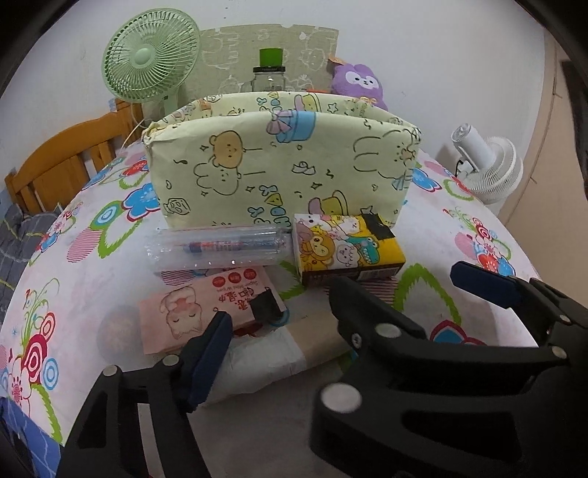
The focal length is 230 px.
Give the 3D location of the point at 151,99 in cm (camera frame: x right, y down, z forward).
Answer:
(-29.1, -31.9, 30.2)

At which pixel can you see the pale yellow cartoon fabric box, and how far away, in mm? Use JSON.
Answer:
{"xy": [279, 166], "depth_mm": 136}

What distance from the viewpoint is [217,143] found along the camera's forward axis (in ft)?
0.379

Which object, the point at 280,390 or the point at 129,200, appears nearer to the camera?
the point at 280,390

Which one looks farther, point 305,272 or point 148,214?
point 148,214

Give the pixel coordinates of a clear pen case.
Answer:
(221, 246)

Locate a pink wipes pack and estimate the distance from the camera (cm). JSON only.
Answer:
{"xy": [206, 305], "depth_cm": 12.6}

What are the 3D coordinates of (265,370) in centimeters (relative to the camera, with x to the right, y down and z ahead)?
(-1.4, 5.3, 9.6)

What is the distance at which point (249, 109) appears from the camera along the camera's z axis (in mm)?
221

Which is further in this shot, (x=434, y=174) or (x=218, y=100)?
(x=434, y=174)

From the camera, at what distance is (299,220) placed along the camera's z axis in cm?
15.7

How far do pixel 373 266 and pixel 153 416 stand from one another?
138mm

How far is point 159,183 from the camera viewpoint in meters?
0.129

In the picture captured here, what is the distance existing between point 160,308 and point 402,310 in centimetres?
16.0

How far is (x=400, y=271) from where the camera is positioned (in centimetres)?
16.5

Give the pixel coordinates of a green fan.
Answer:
[151,55]

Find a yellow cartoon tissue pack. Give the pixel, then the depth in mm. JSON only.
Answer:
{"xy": [346, 246], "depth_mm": 144}

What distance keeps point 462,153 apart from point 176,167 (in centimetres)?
79.2

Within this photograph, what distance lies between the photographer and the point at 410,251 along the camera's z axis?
0.593 ft

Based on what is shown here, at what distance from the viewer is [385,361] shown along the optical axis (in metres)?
0.052

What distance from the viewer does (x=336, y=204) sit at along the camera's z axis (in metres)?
0.164

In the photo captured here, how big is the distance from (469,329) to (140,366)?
22.8 centimetres
